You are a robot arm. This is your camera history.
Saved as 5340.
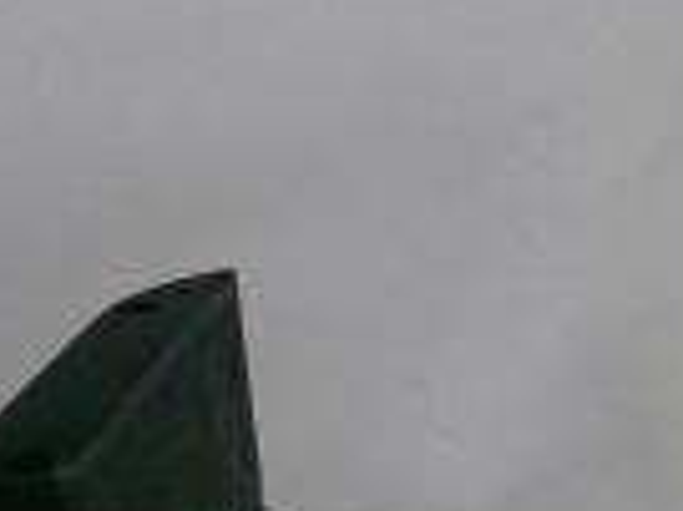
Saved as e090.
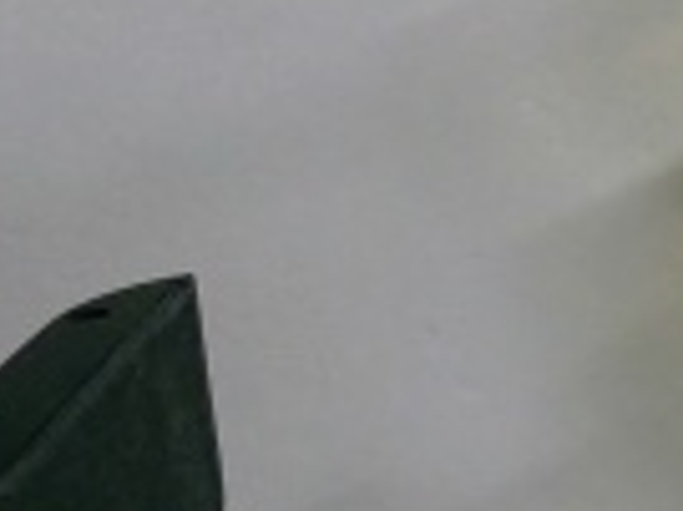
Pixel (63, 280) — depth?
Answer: Estimated at 14.3 cm.
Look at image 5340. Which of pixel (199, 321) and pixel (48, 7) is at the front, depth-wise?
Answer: I'd say pixel (199, 321).
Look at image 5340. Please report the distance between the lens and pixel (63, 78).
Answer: 16.9 cm, roughly.
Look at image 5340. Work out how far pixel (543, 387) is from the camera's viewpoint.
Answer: 15.0 cm, roughly.
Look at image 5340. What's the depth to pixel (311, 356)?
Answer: 14.7 cm.
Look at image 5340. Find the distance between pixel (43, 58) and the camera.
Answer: Somewhere near 17.1 cm.
